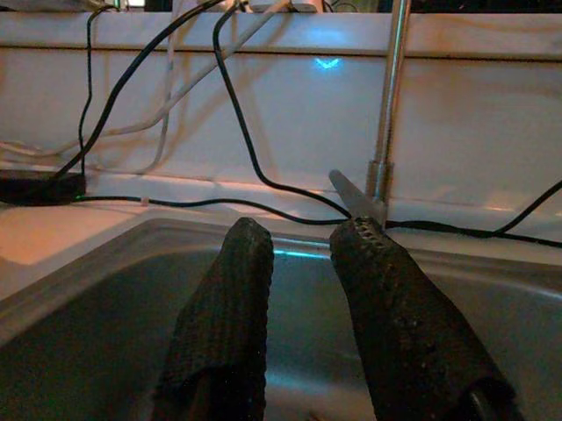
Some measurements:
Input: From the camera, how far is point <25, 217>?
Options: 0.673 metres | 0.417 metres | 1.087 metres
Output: 0.417 metres
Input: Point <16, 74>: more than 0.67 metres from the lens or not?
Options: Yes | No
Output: No
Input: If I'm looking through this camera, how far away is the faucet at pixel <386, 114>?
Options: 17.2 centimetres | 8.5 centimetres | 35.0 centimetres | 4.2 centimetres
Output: 35.0 centimetres
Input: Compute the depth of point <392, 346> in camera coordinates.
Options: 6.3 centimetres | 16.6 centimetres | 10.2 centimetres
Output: 6.3 centimetres
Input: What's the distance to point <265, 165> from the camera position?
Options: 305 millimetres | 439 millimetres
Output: 439 millimetres
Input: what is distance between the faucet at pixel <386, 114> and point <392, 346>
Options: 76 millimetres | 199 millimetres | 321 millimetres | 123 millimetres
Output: 321 millimetres
